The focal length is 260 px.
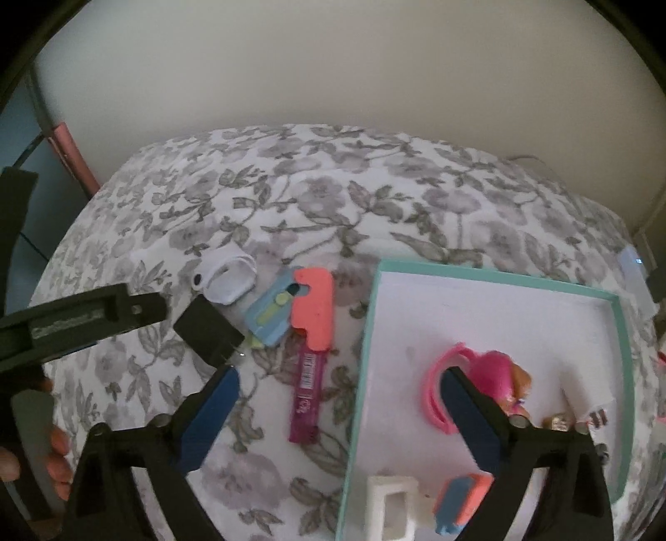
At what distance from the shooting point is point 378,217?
25.8 cm

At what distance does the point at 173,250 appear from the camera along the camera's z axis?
0.270 metres

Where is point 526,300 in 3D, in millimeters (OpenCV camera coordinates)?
(177, 7, 193)

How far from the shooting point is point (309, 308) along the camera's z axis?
0.196 meters

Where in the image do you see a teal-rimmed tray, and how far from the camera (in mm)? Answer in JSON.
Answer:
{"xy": [479, 275], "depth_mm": 188}

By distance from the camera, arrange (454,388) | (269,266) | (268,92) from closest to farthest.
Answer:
(454,388) < (269,266) < (268,92)

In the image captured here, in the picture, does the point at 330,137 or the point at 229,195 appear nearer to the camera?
the point at 229,195

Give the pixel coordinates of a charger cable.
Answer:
[520,158]

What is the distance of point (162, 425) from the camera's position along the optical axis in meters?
0.062

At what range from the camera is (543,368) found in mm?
162

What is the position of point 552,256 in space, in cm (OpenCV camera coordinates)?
(24.7, -4.3, 21.5)

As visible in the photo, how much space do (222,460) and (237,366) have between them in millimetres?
82

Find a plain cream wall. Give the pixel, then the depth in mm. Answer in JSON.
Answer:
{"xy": [333, 83], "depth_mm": 333}

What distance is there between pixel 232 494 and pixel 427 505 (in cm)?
14.5

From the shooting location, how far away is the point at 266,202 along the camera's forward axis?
0.288m

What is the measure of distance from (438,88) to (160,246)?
1.558ft

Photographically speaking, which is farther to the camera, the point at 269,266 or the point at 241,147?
the point at 241,147

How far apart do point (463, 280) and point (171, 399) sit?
0.278m

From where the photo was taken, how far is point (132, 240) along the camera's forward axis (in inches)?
11.71

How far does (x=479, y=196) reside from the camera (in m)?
0.265
